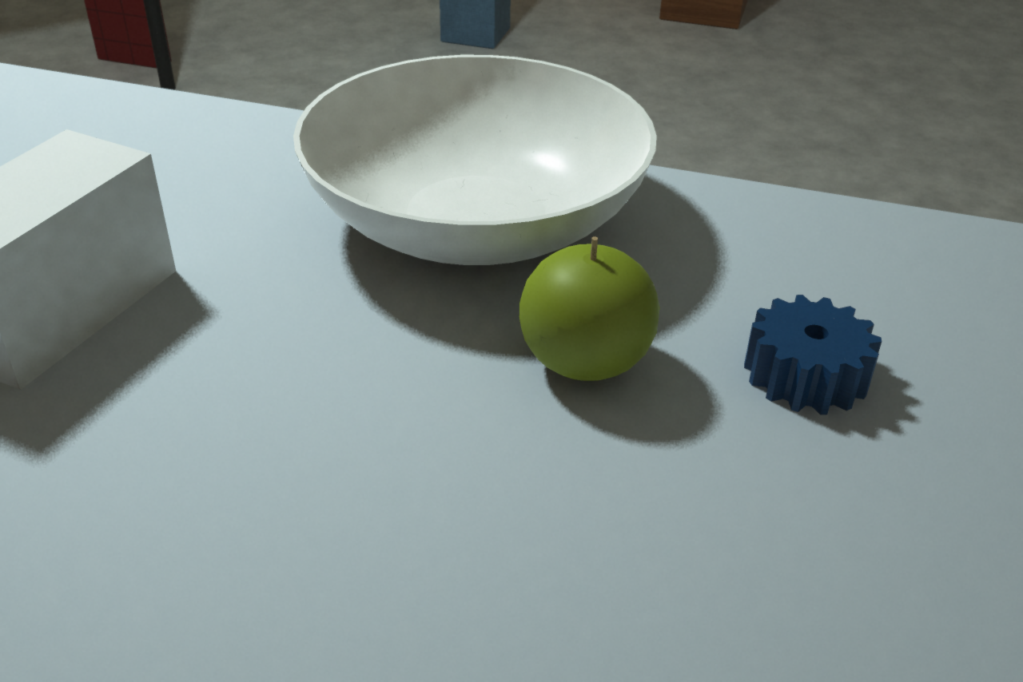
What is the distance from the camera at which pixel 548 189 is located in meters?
0.59

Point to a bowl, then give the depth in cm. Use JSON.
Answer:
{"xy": [475, 156], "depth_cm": 60.9}

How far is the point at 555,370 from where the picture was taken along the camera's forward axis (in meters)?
0.45

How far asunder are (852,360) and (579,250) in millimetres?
123

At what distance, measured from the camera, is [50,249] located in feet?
1.47

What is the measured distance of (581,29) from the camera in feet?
7.70

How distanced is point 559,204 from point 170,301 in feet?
0.68

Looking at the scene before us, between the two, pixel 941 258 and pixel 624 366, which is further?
pixel 941 258

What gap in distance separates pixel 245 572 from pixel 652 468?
0.16m

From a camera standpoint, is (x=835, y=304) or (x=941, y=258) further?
(x=941, y=258)

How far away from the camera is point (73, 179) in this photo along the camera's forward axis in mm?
468

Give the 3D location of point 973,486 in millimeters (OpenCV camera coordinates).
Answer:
(183, 58, 421)

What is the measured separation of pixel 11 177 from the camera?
1.535 feet

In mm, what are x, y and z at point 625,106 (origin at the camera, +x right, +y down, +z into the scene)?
(61, -126, 572)

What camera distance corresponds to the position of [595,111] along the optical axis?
1.939ft

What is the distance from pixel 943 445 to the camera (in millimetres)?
440

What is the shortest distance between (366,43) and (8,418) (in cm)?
194.6

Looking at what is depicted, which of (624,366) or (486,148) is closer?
(624,366)
